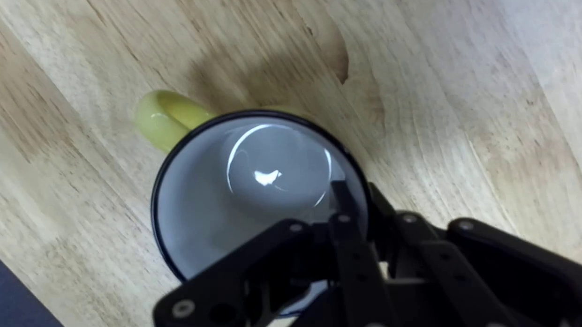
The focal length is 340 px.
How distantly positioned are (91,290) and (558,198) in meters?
0.34

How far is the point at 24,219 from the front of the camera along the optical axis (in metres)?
0.25

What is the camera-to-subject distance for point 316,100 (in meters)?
0.22

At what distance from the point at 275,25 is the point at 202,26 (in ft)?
0.15

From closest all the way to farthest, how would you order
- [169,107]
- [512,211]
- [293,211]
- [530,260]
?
[530,260] → [169,107] → [293,211] → [512,211]

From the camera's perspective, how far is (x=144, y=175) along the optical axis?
234 millimetres

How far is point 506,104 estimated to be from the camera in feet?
0.70

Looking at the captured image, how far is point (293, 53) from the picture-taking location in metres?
0.21

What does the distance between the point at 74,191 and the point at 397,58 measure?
0.23 metres

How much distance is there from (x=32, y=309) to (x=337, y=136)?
26.7cm

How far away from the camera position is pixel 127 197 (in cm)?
23.9

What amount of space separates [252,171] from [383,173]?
8.7 centimetres

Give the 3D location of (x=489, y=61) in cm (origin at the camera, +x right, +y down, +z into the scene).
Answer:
(12.1, -6.2, 20.9)

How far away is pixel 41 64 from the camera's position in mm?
219

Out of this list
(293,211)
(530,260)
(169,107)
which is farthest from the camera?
(293,211)

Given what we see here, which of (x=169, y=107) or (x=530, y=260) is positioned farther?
(x=169, y=107)

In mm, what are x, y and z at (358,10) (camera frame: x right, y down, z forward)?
(40, -91, 204)

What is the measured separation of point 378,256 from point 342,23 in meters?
0.14

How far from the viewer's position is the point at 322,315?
84 millimetres

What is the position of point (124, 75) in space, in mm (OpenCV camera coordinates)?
(-105, -56, 218)

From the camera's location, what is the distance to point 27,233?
249 mm

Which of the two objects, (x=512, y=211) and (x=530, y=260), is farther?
(x=512, y=211)

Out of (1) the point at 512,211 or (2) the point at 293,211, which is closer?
(2) the point at 293,211
